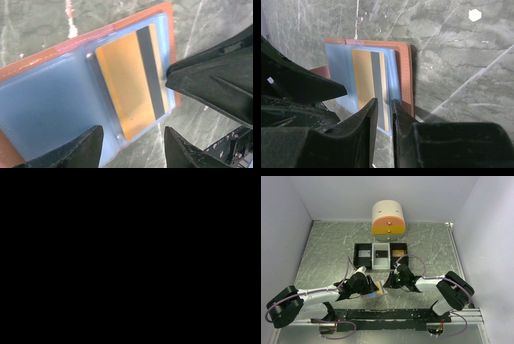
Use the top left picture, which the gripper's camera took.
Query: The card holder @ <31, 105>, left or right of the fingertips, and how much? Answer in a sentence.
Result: The side offset from the fingertips to the card holder @ <31, 105> works out to 0.066 meters left.
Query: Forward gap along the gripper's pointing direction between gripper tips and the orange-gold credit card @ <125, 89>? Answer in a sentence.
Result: The along-axis distance from the fingertips to the orange-gold credit card @ <125, 89> works out to 0.032 meters.
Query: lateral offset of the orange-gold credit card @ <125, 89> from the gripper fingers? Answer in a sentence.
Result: The left/right displacement of the orange-gold credit card @ <125, 89> relative to the tool tip is 0.013 meters left.
